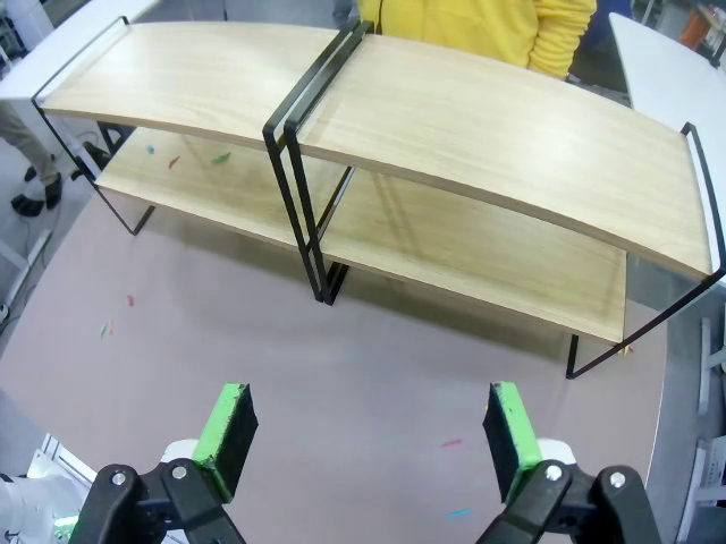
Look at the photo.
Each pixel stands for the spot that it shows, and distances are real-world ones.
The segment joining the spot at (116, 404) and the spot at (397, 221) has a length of 20.9 inches.
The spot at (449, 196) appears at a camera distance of 20.6 inches.
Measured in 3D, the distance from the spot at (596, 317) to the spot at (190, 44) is 24.0 inches.
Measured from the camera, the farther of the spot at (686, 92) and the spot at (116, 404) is the spot at (686, 92).
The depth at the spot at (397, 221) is 20.0 inches.
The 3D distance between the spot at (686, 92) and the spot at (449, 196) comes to 43.5 inches.
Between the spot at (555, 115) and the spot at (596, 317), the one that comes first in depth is the spot at (555, 115).
